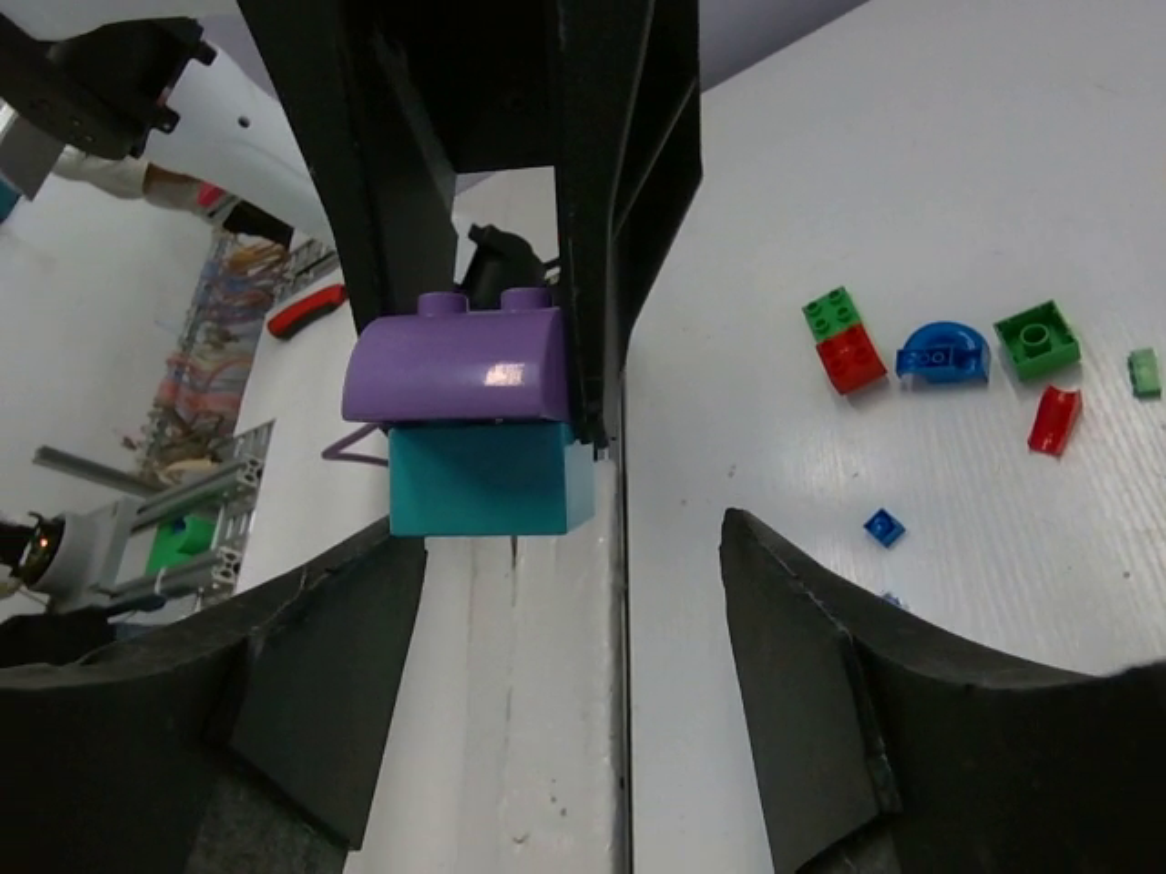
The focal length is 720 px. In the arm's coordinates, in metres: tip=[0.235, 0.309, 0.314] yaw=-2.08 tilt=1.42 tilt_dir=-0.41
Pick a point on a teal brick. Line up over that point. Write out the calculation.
Teal brick: at (483, 479)
Going straight down, the gripper lands at: (572, 521)
Error right in the image ≈ 0.008 m (as if seen from straight overhead; perspective puts the point's pixel left of the landing spot)
Error up in the image ≈ -0.006 m (as if seen from straight overhead; perspective puts the point's pixel above the landing spot)
Image right, in the arm's axes = (cos(yaw), sin(yaw)) = (cos(-2.08), sin(-2.08)) = (-0.487, -0.873)
Image up, in the arm's axes = (-sin(yaw), cos(yaw)) = (0.873, -0.487)
Move = error right · image right + error up · image up = 0.008 · (-0.487, -0.873) + (-0.006) · (0.873, -0.487) = (-0.009, -0.004) m
Target = tip + move = (0.235, 0.309) + (-0.009, -0.004) = (0.226, 0.305) m
Length of the move = √((-0.009)² + (-0.004)²) = 0.010 m
Already lined up (within 0.02 m)? 0.010 < 0.02, so yes
